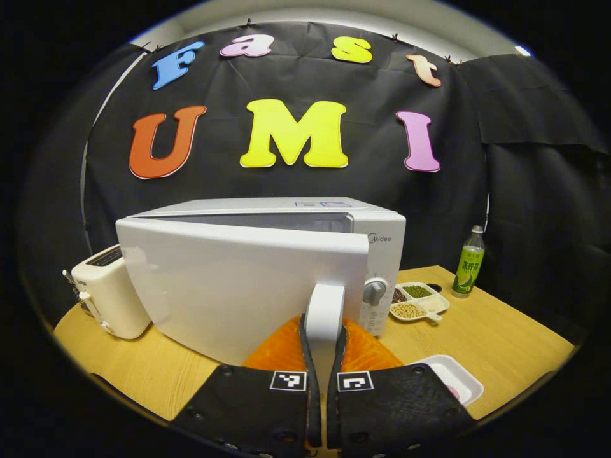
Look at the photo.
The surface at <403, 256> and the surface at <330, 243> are 65.1 centimetres apart.
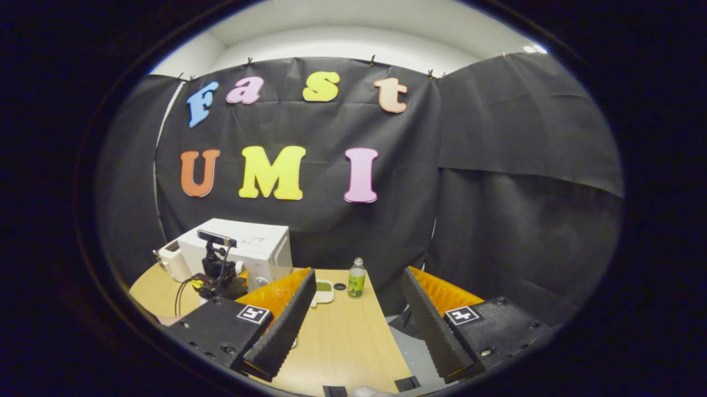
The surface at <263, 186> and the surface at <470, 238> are 106.9 centimetres apart.
